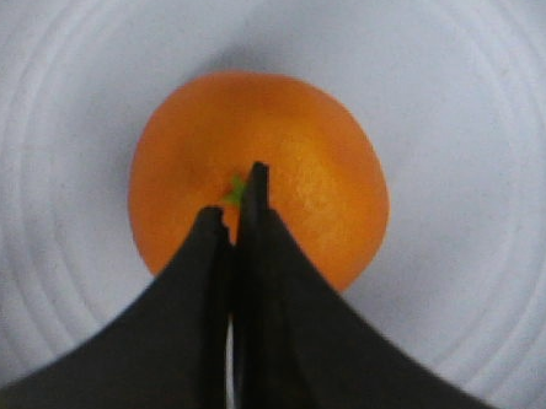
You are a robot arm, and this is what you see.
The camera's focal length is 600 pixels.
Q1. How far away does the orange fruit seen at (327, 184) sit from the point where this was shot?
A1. 15.1 cm

